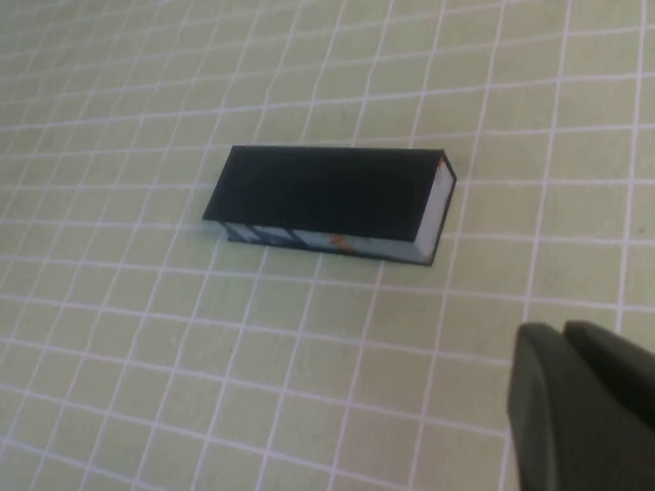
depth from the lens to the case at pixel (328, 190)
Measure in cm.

About 42.3 cm.

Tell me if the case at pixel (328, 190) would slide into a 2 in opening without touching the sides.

no

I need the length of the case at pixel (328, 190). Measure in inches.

I'd guess 6.9 in.

